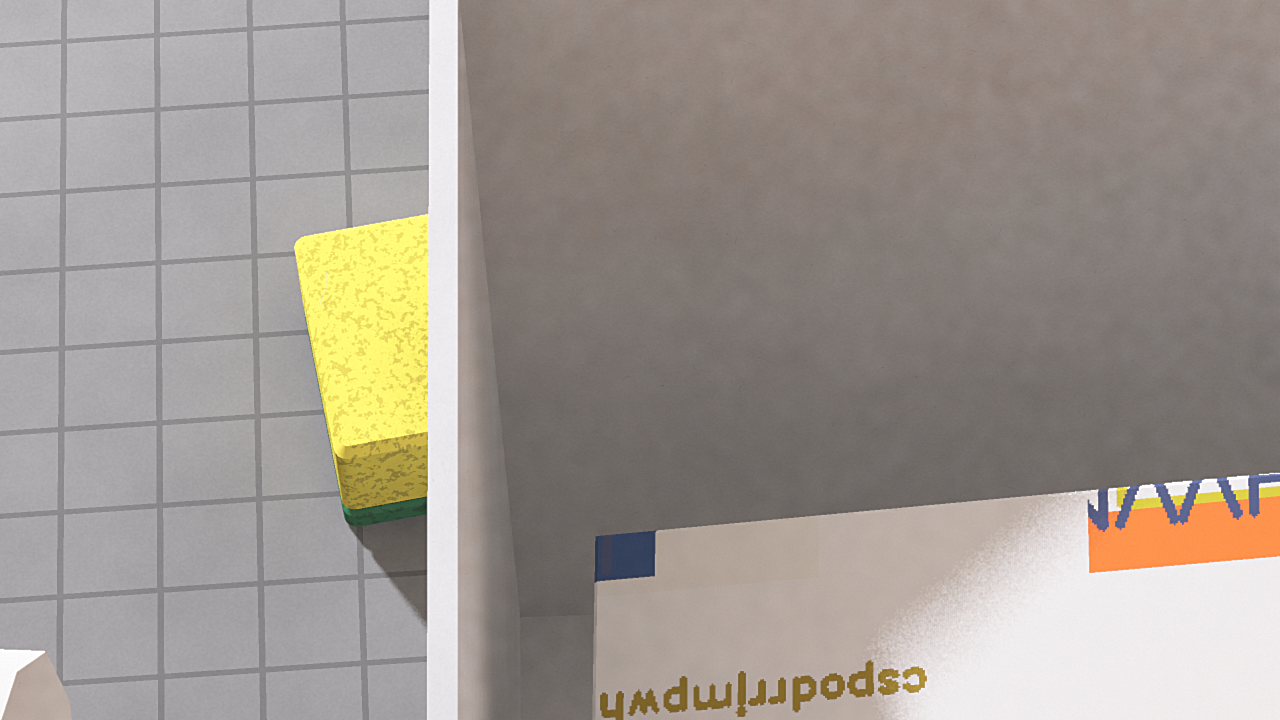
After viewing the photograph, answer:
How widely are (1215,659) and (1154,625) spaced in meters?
0.01

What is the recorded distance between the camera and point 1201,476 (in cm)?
101.8

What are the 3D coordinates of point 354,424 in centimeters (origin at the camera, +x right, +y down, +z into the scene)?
(-6.0, 1.4, 105.5)

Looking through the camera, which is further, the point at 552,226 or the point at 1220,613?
the point at 552,226

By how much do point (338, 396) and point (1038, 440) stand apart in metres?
0.15

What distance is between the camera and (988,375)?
38.81 inches

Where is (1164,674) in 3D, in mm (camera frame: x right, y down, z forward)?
(90, 54, 857)

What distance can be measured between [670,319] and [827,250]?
3.7 cm

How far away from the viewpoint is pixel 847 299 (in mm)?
963

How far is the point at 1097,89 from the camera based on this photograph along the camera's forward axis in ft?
2.98

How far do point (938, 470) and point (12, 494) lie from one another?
0.21 m

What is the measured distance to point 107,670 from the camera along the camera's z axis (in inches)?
41.63

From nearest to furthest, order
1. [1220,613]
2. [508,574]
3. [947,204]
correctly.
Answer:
[1220,613]
[947,204]
[508,574]

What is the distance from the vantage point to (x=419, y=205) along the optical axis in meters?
1.12

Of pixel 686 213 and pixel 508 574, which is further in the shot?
pixel 508 574

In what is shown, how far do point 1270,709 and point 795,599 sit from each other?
88mm

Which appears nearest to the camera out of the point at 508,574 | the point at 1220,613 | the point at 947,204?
the point at 1220,613

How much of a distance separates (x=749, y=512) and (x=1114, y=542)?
0.17 metres

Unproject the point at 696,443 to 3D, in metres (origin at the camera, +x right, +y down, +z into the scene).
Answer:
(0.011, 0.017, 1.004)

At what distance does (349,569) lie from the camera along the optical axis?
3.509 ft

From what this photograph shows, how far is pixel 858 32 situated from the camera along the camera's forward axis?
0.89 metres

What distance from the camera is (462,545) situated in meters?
0.83
